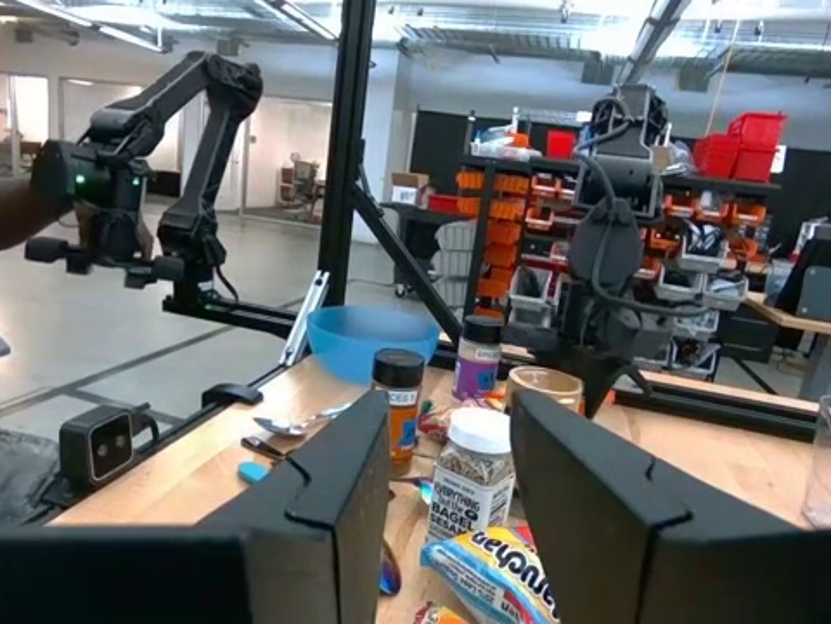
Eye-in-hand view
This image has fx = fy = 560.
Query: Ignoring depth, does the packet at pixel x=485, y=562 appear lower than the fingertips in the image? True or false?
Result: True.
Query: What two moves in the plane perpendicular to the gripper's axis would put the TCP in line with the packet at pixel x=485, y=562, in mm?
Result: Right by 43 mm, down by 196 mm.
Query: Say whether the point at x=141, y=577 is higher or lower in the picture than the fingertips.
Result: Lower.
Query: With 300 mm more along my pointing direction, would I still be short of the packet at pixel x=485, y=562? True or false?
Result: False.
